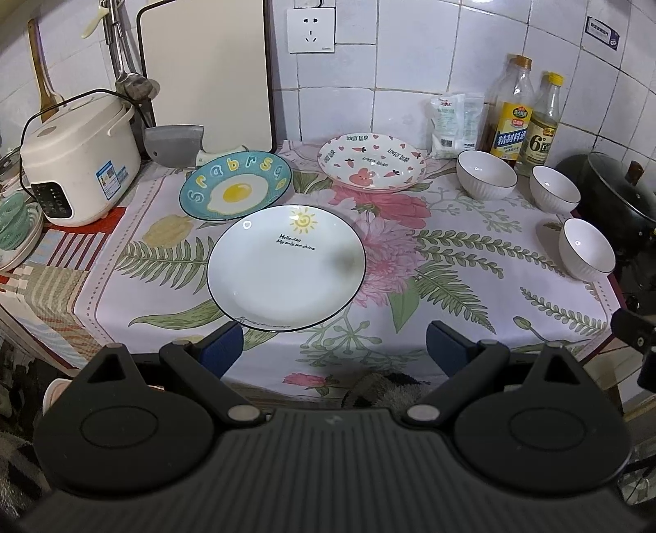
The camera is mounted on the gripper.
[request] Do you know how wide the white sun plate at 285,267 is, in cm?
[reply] 20.3 centimeters
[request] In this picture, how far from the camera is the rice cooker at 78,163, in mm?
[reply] 382 millimeters
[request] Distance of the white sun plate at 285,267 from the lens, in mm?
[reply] 413 millimeters
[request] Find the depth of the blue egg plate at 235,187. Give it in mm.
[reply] 528 millimeters
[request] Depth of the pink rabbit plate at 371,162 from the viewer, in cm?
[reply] 57.4 centimeters
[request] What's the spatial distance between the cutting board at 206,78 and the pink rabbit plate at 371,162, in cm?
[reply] 36.7 centimeters
